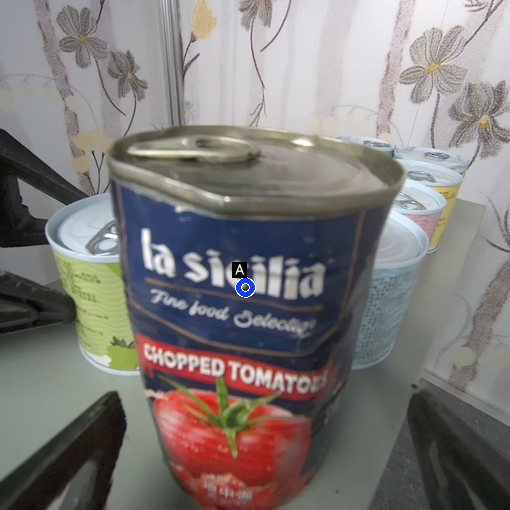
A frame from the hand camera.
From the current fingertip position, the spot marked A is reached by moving zero centimetres left, six centimetres up and one centimetre back.
